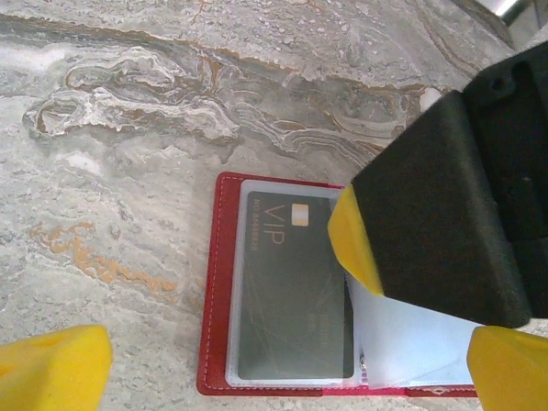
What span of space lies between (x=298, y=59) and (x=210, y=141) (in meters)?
0.074

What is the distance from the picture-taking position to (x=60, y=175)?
177 mm

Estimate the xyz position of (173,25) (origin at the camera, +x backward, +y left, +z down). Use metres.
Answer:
(-0.206, 0.057, -0.102)

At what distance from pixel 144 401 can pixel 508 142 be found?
17.0 centimetres

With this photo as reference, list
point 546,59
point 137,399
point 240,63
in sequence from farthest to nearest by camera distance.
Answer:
1. point 240,63
2. point 137,399
3. point 546,59

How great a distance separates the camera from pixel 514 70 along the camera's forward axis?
0.272ft

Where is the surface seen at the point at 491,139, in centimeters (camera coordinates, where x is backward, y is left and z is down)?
(-8.9, -5.5, -1.7)

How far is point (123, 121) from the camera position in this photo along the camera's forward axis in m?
0.188

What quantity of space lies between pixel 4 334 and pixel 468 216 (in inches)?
7.35

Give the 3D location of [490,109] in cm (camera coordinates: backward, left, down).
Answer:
(-8.8, -5.4, -2.4)

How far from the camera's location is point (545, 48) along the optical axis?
79mm

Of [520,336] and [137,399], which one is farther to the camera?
[137,399]

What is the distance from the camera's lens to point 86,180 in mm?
178

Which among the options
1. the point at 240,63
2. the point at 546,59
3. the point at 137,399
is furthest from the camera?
the point at 240,63

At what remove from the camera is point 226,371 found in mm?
159

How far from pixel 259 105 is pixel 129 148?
7.2 centimetres

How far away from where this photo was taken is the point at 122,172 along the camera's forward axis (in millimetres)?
181

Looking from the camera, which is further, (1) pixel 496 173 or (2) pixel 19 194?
(2) pixel 19 194

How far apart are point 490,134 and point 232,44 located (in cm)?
16.1

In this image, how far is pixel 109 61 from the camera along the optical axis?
19.5cm

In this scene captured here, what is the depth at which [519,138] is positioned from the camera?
0.085m

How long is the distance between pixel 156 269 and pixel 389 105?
0.160m

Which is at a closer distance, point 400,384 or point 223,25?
point 400,384
